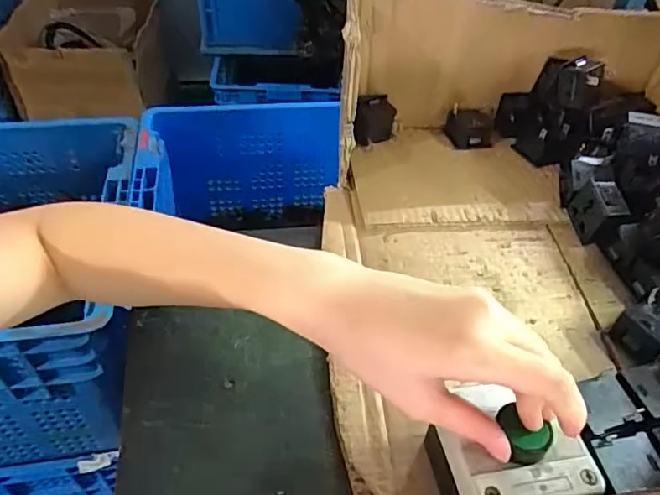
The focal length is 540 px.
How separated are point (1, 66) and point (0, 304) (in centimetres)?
137.1

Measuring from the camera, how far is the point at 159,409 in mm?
337

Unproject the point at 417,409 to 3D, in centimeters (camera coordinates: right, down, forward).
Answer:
(4.0, 7.5, 24.8)

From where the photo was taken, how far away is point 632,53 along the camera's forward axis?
0.532 m

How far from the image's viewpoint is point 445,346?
0.735ft

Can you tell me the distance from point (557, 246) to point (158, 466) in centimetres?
34.4

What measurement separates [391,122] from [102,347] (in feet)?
1.284

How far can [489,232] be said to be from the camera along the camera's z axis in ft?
1.480

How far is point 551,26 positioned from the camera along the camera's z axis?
50.3cm

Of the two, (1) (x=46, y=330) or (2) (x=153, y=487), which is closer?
(2) (x=153, y=487)

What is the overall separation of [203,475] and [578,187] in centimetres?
36.9

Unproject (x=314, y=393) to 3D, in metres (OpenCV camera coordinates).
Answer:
(-0.010, 0.095, 0.353)

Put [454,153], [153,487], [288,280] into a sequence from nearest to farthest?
[288,280] → [153,487] → [454,153]

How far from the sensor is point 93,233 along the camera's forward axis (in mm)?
327

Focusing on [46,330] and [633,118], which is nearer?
[633,118]

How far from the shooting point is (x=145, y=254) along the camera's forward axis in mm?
312

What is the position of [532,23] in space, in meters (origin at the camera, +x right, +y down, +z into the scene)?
(0.190, -0.210, 0.500)

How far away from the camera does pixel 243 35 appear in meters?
1.511

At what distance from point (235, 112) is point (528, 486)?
71.0 cm

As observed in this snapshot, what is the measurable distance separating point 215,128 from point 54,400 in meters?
0.450

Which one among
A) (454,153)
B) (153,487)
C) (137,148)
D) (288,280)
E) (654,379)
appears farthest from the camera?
(137,148)

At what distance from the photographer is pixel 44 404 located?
0.657 metres

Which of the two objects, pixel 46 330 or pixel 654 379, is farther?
pixel 46 330
